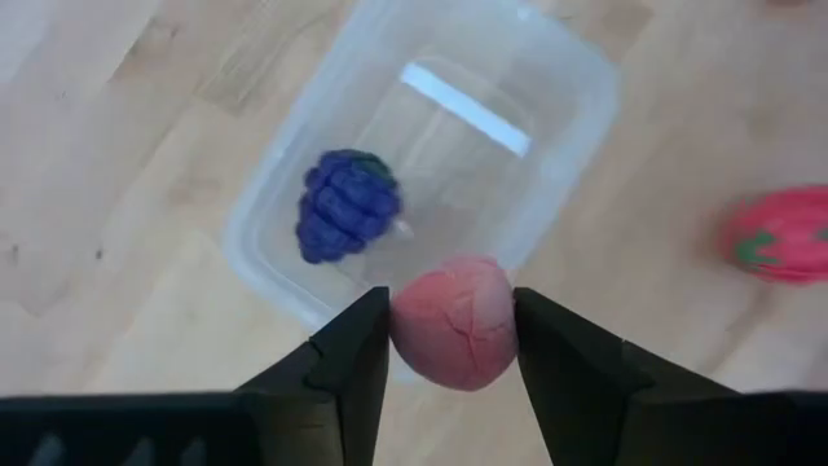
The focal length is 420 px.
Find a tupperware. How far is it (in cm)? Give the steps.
Position in the image: (568, 143)
Endpoints: (305, 93), (538, 239)
Size in the image = √((538 - 305)² + (239 - 93)²) = 275 px
Physical size ≈ 15.6 cm
Depth = focal length × physical size / size in the image = 420 × 15.6 / 275 = 23.8 cm
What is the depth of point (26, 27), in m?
0.24
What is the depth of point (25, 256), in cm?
24.8
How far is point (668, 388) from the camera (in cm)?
5.8
